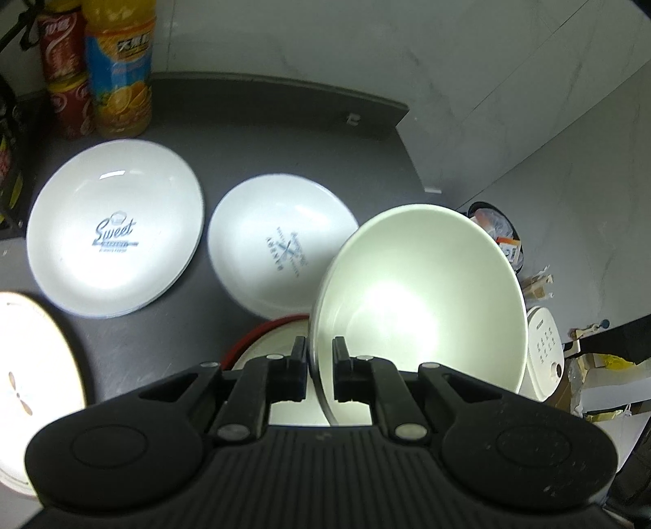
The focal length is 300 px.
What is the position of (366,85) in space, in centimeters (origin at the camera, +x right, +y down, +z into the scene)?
(7.3, -30.6, 42.7)

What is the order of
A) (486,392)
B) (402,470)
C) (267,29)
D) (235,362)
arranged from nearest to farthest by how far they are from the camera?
(402,470)
(486,392)
(235,362)
(267,29)

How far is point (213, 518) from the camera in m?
0.034

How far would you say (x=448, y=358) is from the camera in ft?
0.653

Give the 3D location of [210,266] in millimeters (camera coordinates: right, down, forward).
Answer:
(-117, -5, 299)

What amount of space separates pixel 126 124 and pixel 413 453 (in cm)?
40.3

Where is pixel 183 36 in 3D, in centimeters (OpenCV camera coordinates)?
(-17.5, -29.6, 26.4)

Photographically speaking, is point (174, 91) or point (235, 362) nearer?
point (235, 362)

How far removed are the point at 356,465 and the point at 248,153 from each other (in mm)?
385

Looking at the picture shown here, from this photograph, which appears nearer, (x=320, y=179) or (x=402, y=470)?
(x=402, y=470)

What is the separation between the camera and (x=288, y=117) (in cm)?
41.8

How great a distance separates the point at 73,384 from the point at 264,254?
238 millimetres

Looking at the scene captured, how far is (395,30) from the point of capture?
0.322 m

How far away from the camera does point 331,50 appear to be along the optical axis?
34.8cm

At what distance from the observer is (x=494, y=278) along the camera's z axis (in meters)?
0.177

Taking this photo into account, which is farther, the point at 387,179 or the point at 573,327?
the point at 573,327

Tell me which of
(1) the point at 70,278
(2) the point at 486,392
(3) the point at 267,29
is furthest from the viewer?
(3) the point at 267,29

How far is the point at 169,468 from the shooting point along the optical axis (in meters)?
0.043

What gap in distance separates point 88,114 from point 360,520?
0.443 metres

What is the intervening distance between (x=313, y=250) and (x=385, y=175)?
0.652 feet

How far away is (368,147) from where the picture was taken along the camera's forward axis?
1.519 ft

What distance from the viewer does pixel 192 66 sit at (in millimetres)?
315

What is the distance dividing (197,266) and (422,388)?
0.869 feet
